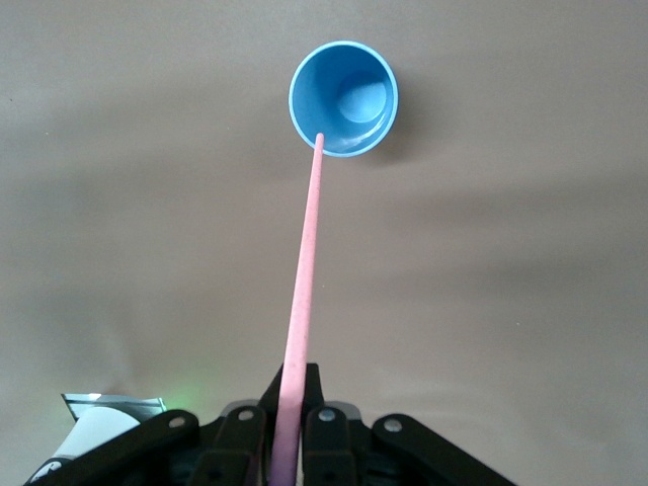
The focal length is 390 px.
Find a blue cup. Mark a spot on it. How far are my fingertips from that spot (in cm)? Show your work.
Where the fingertips would meet: at (300, 387), depth ~ 16.4 cm
Blue cup: at (342, 96), depth ~ 37.2 cm
Ahead = object depth - fingertip depth = 37.2 - 16.4 = 20.8 cm
Right of the fingertips ~ 2.6 cm
Down from the fingertips ~ -20.1 cm
Distance = sqrt(ahead**2 + right**2 + down**2) = sqrt(20.8**2 + 2.6**2 + (-20.1)**2) = 29.0 cm
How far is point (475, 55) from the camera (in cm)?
34.0
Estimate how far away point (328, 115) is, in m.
0.35
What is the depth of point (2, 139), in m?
0.48
